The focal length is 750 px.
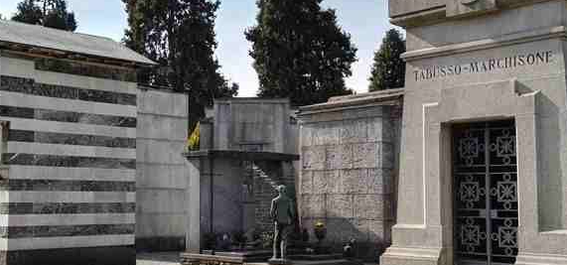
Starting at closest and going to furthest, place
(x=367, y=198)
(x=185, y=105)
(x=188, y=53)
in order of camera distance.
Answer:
1. (x=367, y=198)
2. (x=185, y=105)
3. (x=188, y=53)

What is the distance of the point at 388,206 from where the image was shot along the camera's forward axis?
20195 mm

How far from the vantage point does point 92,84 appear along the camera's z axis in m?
17.0

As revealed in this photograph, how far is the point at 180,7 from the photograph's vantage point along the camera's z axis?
46.4m

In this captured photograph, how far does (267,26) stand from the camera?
45.2m

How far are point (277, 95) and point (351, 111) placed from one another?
23264 mm

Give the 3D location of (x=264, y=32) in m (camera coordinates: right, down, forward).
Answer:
(-1.15, -6.04, 45.23)

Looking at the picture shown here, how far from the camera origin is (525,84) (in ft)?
29.1

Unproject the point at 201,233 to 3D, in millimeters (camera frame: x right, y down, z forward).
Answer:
(-2259, 2773, 20509)

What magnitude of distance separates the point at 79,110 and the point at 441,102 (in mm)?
9586

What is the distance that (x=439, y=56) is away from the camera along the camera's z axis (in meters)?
9.72

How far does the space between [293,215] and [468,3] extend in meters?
9.63

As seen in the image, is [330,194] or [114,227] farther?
[330,194]

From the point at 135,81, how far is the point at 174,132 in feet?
24.8

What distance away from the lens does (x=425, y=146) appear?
9.66 metres

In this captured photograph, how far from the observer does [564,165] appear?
853 centimetres

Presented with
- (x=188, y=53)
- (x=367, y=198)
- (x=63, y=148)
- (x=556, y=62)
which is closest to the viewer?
(x=556, y=62)

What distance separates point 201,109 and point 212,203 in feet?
81.8

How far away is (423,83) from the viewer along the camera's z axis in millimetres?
9894

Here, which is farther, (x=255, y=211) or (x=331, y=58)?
(x=331, y=58)

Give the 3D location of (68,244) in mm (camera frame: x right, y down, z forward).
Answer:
(-4676, 2438, 16083)

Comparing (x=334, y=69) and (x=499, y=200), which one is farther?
(x=334, y=69)

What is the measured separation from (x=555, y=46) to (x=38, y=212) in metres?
11.1
